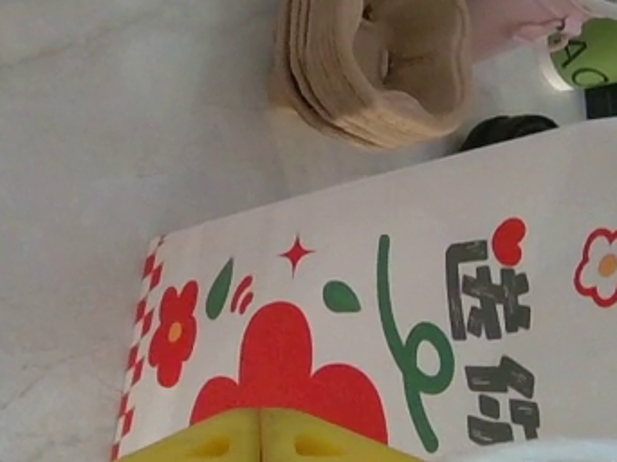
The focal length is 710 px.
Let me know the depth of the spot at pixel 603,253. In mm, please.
Approx. 159mm
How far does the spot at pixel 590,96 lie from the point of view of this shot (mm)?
Approx. 637mm
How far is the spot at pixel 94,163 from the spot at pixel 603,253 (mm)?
Approx. 257mm
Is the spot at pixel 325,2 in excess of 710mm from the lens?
Nope
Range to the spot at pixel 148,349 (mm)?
Approx. 325mm
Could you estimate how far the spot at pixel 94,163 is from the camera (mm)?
Approx. 347mm
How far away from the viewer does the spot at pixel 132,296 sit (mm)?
Approx. 351mm
